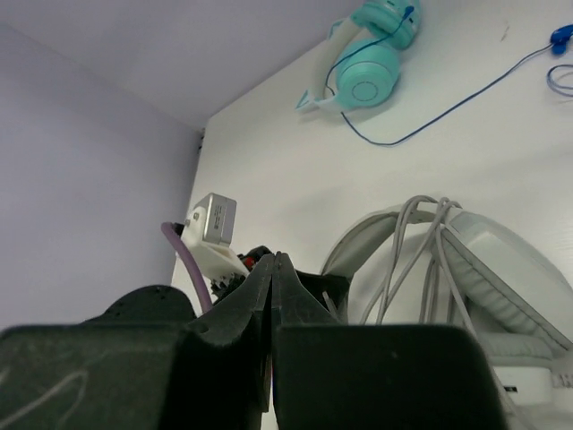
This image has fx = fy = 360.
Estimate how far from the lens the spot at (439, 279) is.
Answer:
~346 millimeters
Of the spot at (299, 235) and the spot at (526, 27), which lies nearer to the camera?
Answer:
the spot at (526, 27)
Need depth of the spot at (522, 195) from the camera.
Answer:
~319 millimeters
